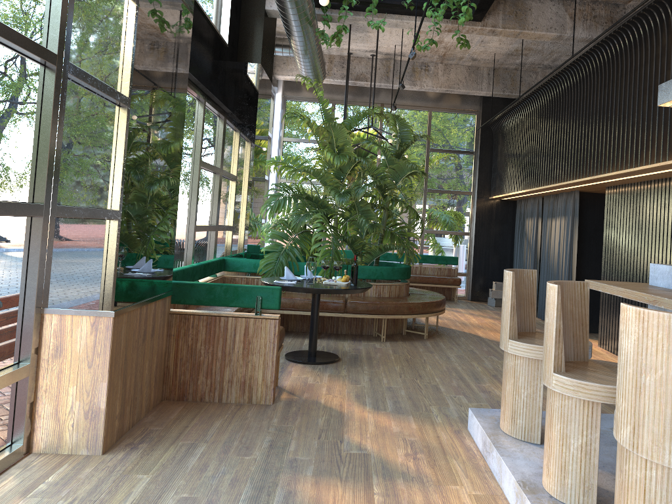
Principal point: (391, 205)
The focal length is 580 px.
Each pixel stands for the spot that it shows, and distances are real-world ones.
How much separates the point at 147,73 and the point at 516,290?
2640 millimetres

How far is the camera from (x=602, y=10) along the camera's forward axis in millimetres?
7611

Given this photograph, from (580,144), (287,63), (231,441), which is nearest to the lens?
(231,441)

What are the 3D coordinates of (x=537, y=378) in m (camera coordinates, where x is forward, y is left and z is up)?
(3.36, -0.84, -1.00)

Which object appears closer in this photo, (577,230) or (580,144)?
(580,144)

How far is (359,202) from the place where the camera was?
7.61 meters

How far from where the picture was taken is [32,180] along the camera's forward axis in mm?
3102

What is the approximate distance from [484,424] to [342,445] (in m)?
0.88

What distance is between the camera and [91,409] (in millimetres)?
3167

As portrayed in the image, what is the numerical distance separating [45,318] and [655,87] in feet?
16.9

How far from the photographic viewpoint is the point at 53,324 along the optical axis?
3.17 m

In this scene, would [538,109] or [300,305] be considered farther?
[538,109]

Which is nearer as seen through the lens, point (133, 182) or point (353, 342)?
point (133, 182)

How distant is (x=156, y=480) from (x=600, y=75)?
5.85 metres

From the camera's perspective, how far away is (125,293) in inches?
132

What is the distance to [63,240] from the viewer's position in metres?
3.19

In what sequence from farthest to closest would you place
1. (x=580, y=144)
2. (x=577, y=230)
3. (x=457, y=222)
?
(x=457, y=222) → (x=577, y=230) → (x=580, y=144)

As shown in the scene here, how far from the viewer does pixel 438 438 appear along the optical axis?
3.76 metres

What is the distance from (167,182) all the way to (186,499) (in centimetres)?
204

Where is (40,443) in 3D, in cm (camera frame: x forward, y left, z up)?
(314, 189, -128)

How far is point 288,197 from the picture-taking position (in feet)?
24.3

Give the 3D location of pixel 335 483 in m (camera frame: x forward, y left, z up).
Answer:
(3.00, 0.29, -1.43)

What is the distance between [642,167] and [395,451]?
353 centimetres
